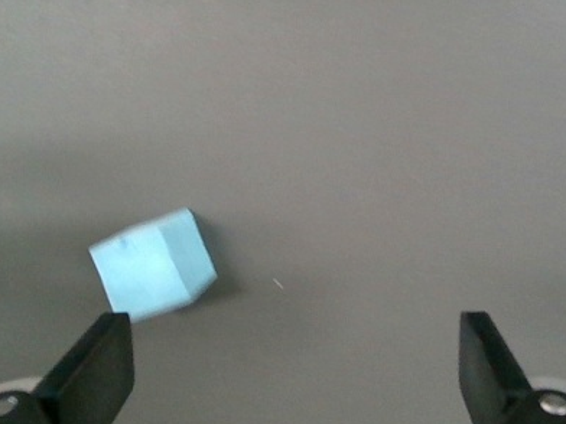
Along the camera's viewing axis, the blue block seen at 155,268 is 405 mm out.
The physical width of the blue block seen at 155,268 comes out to 80 mm.
